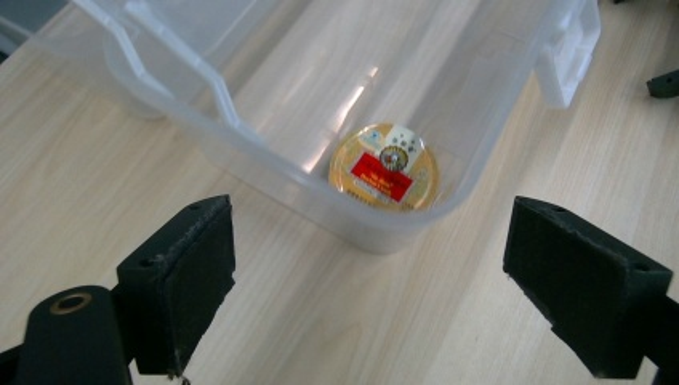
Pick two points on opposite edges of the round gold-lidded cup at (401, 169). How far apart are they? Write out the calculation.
True size ≈ 6.8 cm
Opposite edges: (335, 153), (437, 178)
Size in the image = √((437 - 335)² + (178 - 153)²) = 105 px
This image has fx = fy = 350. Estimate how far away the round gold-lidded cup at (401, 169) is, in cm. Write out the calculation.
Distance from the camera = focal length × true size / size in the image = 350 × 6.8 / 105 = 22.7 cm
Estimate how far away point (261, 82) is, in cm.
28.0
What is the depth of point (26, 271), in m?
0.234
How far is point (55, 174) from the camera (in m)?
0.258
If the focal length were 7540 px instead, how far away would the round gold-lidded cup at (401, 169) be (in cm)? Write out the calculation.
Distance from the camera = focal length × true size / size in the image = 7540 × 6.8 / 105 = 488.3 cm
